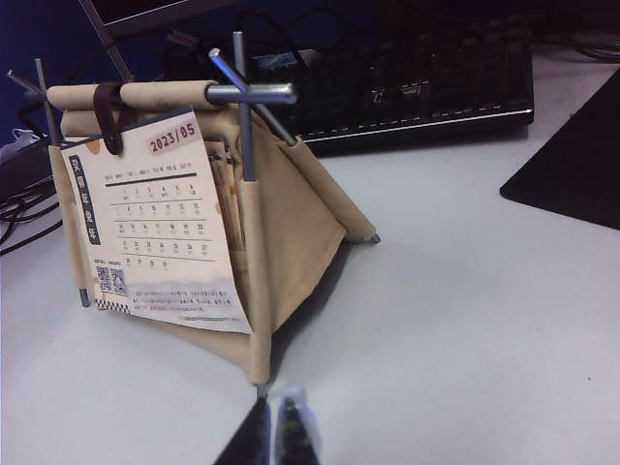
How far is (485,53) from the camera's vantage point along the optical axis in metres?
0.387

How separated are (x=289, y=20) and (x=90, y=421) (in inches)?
19.96

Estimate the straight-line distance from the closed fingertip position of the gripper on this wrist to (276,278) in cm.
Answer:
13.9

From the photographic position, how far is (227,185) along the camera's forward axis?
0.216 m

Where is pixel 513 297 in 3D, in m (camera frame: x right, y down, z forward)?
(0.110, 0.037, 0.245)

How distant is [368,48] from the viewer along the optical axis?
0.468 metres

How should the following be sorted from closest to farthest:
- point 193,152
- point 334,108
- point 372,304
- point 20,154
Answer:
1. point 193,152
2. point 372,304
3. point 334,108
4. point 20,154

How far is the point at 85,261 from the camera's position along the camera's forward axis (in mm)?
316

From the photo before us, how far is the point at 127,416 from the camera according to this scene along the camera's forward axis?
257mm

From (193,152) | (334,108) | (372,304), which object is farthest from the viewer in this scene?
(334,108)

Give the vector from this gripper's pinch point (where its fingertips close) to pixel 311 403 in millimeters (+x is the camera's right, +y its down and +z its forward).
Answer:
(7, 53, 135)

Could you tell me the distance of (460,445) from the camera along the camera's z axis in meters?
0.196

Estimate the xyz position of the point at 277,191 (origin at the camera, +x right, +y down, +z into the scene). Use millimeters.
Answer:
(-19, -20, 226)

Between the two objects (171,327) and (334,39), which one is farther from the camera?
(334,39)

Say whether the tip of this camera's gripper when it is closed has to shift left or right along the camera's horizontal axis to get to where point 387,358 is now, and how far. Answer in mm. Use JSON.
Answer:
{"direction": "right", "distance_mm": 48}

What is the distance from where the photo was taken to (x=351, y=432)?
8.41 inches

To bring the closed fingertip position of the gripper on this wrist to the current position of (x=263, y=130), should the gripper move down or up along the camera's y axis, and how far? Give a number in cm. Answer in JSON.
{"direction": "up", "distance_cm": 8.6}

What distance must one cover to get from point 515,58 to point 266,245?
11.11 inches

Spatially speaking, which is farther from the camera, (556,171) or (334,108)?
(334,108)

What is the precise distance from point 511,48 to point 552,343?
0.268m

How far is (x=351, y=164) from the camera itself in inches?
15.75

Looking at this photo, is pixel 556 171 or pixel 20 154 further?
pixel 20 154

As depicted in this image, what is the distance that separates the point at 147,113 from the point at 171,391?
16.0cm

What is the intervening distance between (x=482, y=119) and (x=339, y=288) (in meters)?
0.179

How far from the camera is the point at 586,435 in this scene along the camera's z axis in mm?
184

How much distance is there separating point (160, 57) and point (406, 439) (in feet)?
2.124

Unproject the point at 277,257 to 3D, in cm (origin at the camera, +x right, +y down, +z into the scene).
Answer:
(-2.0, 1.4, 23.2)
